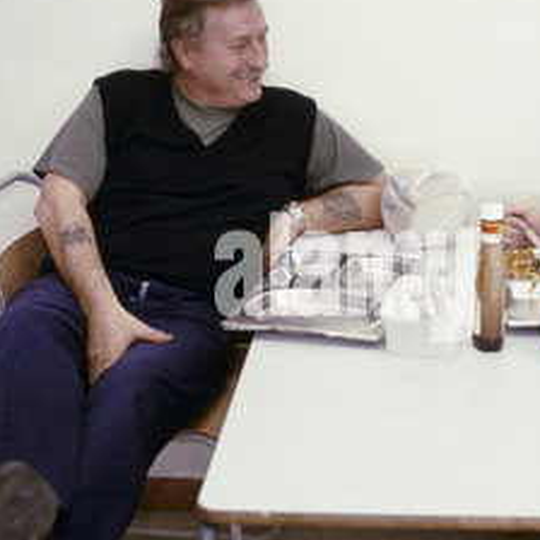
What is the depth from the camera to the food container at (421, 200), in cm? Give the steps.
Edges: (381, 206), (471, 206)
Physical span parallel to the image plane ~ 20.2 cm
Span in the image = 471 - 381 = 90 px
Focal length ~ 900 px
Distance from the camera = focal length * physical span / span in the image = 900 * 20.2 / 90 = 202.0 cm
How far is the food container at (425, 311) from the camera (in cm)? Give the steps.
Edges: (418, 274), (418, 357)
Physical span parallel to the image plane ~ 13.5 cm
Span in the image = 357 - 274 = 83 px
Distance from the camera = focal length * physical span / span in the image = 900 * 13.5 / 83 = 146.4 cm
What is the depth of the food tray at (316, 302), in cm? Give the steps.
Edges: (222, 322), (385, 335)
Physical span parallel to the image plane ~ 30.0 cm
Span in the image = sqrt((385 - 222)**2 + (335 - 322)**2) = 164 px
Distance from the camera = focal length * physical span / span in the image = 900 * 30.0 / 164 = 164.6 cm
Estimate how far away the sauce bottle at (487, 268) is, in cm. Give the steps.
Edges: (494, 202), (488, 351)
Physical span parallel to the image plane ~ 24.5 cm
Span in the image = sqrt((494 - 488)**2 + (351 - 202)**2) = 149 px
Distance from the camera = focal length * physical span / span in the image = 900 * 24.5 / 149 = 148.0 cm
